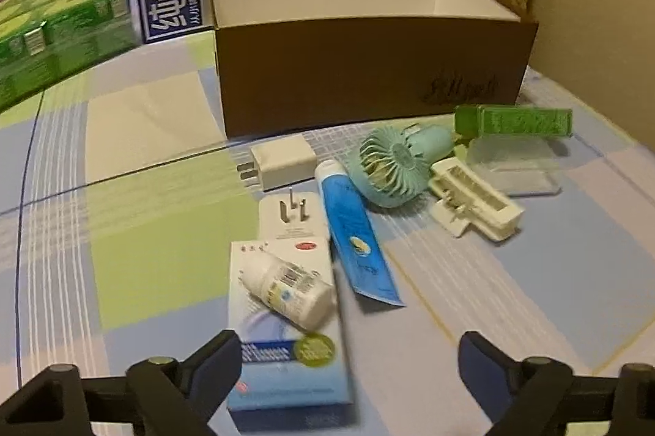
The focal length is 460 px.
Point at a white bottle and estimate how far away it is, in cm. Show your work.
Position in the image: (290, 289)
Edges: (269, 308), (299, 265)
Span in pixels = √((299 - 269)² + (308 - 265)²) = 52 px
True span ≈ 2.8 cm
Depth = focal length · true span / span in pixels = 460 · 2.8 / 52 = 24.8 cm
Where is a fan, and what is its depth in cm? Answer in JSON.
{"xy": [394, 167], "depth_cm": 35.5}
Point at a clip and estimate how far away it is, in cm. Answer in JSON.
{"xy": [477, 203], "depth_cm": 35.3}
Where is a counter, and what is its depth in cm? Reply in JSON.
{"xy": [131, 182], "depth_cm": 38.7}
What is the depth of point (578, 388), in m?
0.086
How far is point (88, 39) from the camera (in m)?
0.510
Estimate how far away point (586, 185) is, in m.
0.425
